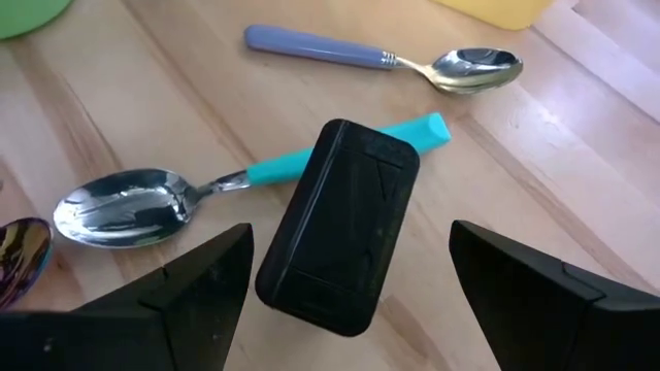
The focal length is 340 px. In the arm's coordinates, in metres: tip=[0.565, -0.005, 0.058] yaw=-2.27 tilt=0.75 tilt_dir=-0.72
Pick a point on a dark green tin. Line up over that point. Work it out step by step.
Dark green tin: at (340, 227)
Where the gripper would land: (360, 241)
Gap right in the picture ≈ -0.007 m
Gap up in the picture ≈ 0.001 m
Picture right, in the arm's axes = (cos(yaw), sin(yaw)) = (cos(-2.27), sin(-2.27)) = (-0.644, -0.765)
Picture up, in the arm's axes = (-sin(yaw), cos(yaw)) = (0.765, -0.644)
Move = gap right × picture right + gap up × picture up = -0.007 × (-0.644, -0.765) + 0.001 × (0.765, -0.644) = (0.005, 0.005) m
Target = tip + move = (0.565, -0.005) + (0.005, 0.005) = (0.570, 0.000) m
Length of the move = √(0.005² + 0.005²) = 0.007 m
Lined up to begin with (within 0.02 m)? 0.007 < 0.02, so yes
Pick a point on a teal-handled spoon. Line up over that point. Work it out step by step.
Teal-handled spoon: at (155, 201)
Where the gripper would land: (360, 241)
Gap right in the picture ≈ -0.091 m
Gap up in the picture ≈ 0.028 m
Picture right, in the arm's axes = (cos(yaw), sin(yaw)) = (cos(-2.27), sin(-2.27)) = (-0.644, -0.765)
Picture up, in the arm's axes = (-sin(yaw), cos(yaw)) = (0.765, -0.644)
Move = gap right × picture right + gap up × picture up = -0.091 × (-0.644, -0.765) + 0.028 × (0.765, -0.644) = (0.080, 0.052) m
Target = tip + move = (0.565, -0.005) + (0.080, 0.052) = (0.645, 0.047) m
Length of the move = √(0.080² + 0.052²) = 0.095 m
Lined up to begin with (within 0.02 m)? 0.095 ≥ 0.02, so no
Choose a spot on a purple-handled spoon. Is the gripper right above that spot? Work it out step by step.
Purple-handled spoon: at (360, 54)
Where the gripper would land: (360, 241)
Gap right in the picture ≈ 0.010 m
Gap up in the picture ≈ 0.128 m
Picture right, in the arm's axes = (cos(yaw), sin(yaw)) = (cos(-2.27), sin(-2.27)) = (-0.644, -0.765)
Picture up, in the arm's axes = (-sin(yaw), cos(yaw)) = (0.765, -0.644)
Move = gap right × picture right + gap up × picture up = 0.010 × (-0.644, -0.765) + 0.128 × (0.765, -0.644) = (0.091, -0.090) m
Target = tip + move = (0.565, -0.005) + (0.091, -0.090) = (0.656, -0.095) m
Length of the move = √(0.091² + (-0.090)²) = 0.128 m
Lined up (within 0.02 m)? 0.128 ≥ 0.02, so no
